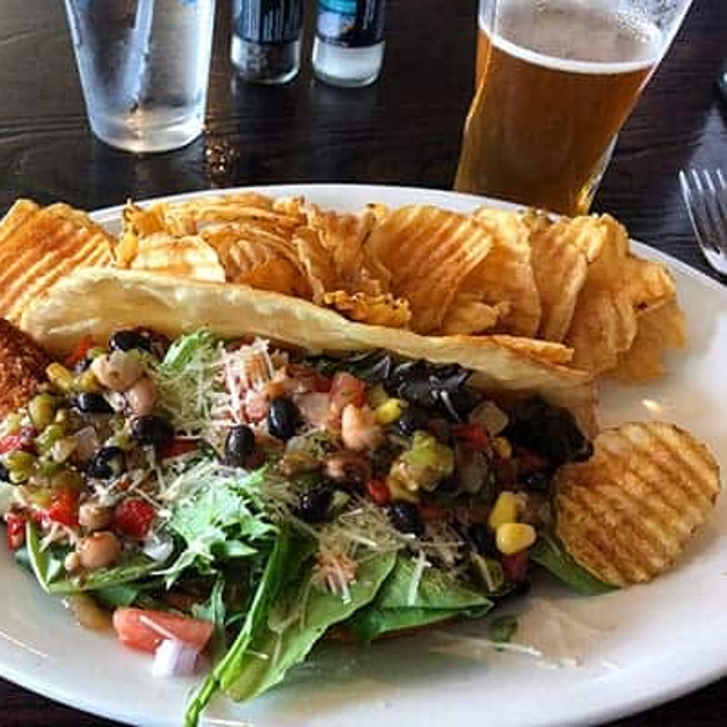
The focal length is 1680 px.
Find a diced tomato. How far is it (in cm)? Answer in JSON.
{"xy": [159, 629], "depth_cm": 49.8}
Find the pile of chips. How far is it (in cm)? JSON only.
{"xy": [429, 271], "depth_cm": 59.8}
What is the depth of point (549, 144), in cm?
69.2
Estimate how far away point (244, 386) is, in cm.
54.2
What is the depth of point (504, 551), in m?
0.520
